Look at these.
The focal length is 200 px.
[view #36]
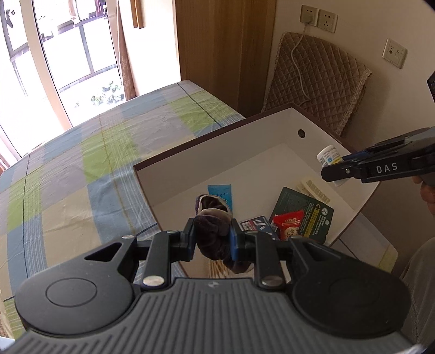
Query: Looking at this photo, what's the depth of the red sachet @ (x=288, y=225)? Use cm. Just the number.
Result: 30.1
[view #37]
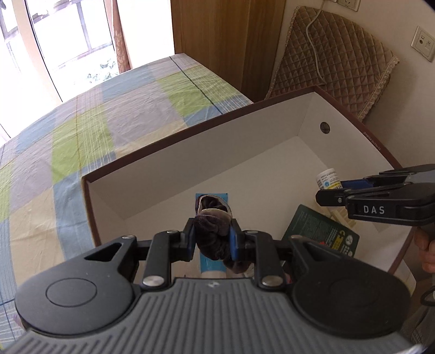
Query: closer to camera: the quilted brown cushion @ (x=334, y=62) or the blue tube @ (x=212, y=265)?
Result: blue tube
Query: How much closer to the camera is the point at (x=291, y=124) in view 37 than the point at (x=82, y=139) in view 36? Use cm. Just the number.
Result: 19.0
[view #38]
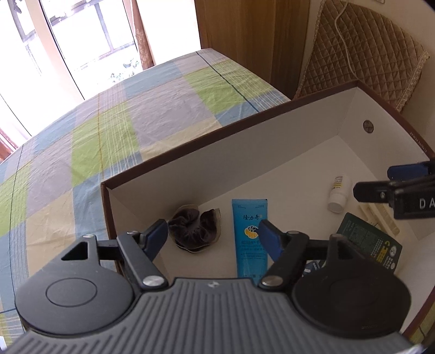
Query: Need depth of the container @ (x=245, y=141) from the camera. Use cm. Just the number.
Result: 20.1
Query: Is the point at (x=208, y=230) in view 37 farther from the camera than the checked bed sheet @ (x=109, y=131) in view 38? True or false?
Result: false
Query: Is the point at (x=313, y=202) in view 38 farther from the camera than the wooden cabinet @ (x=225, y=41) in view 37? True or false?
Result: false
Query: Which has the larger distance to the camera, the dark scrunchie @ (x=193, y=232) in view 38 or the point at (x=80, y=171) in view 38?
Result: point at (x=80, y=171) in view 38
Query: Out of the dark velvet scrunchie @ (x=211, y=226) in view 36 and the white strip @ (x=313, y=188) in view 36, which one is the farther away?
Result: white strip
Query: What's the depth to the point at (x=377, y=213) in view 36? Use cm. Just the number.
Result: 70.7
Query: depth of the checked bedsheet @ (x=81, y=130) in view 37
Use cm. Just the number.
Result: 37.3
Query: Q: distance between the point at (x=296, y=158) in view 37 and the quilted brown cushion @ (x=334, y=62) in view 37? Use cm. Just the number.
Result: 49.3
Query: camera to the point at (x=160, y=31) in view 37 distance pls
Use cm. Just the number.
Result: 54.6
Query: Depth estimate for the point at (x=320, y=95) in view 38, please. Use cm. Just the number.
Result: 20.0
